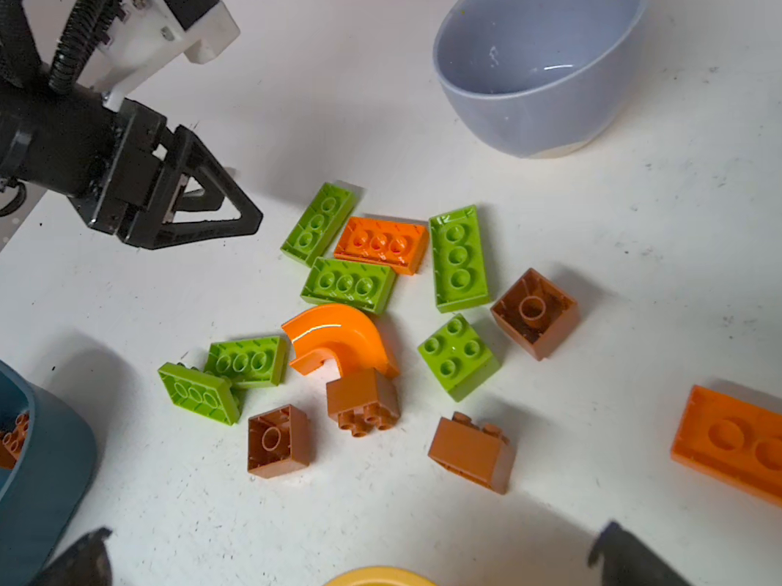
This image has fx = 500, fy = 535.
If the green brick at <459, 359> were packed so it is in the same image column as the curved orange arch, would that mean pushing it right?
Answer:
no
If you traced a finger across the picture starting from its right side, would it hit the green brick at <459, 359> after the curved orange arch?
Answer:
no
